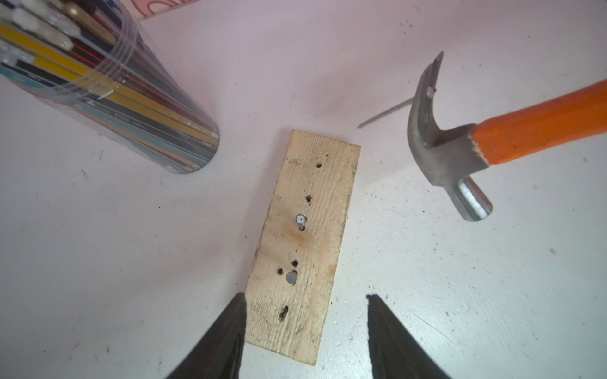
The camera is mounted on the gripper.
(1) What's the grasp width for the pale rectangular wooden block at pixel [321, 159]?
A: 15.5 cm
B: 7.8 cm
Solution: B: 7.8 cm
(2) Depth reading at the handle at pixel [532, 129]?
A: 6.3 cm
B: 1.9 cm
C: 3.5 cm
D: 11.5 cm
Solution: D: 11.5 cm
